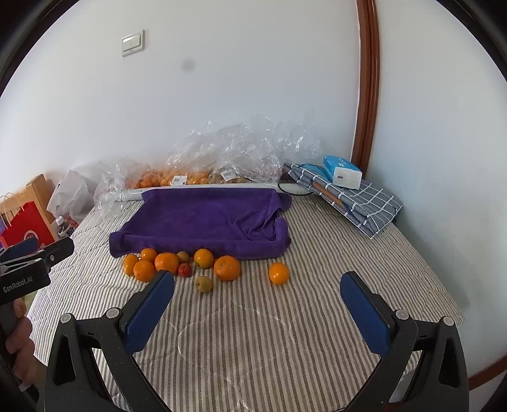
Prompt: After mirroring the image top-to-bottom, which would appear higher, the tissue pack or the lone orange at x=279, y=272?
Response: the lone orange

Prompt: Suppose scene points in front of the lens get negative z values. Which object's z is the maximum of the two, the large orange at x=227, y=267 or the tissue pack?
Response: the large orange

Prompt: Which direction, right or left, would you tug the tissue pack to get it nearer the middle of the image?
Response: left

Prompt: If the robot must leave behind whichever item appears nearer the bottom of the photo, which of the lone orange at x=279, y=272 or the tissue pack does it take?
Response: the tissue pack

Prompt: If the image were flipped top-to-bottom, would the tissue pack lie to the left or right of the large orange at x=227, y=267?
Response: right

